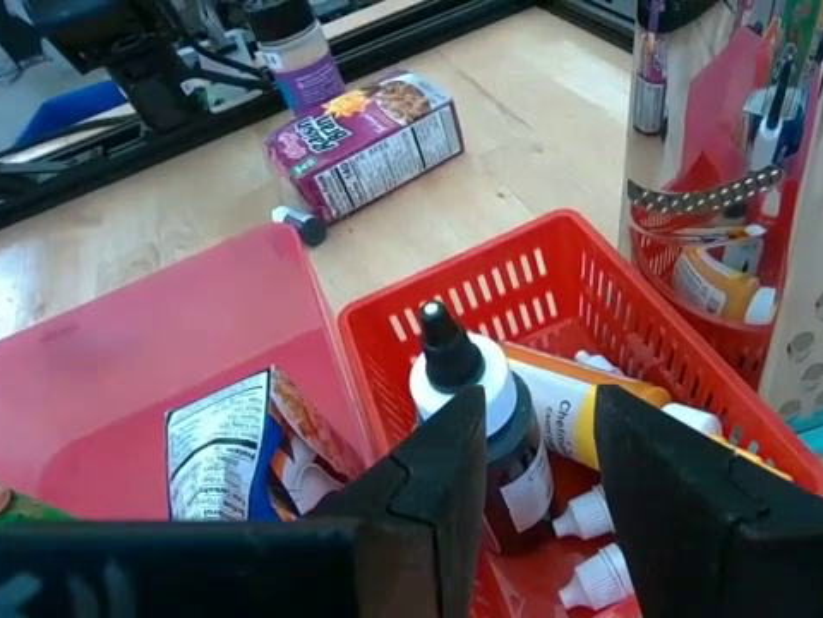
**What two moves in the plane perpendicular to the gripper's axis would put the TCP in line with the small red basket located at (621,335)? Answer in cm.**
right: 5 cm; down: 3 cm

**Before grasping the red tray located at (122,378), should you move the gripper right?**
nope

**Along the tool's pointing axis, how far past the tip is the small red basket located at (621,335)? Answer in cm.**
11 cm

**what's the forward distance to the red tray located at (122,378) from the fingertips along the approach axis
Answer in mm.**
153 mm

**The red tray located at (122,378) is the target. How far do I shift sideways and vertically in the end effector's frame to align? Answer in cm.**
left: 19 cm; down: 7 cm

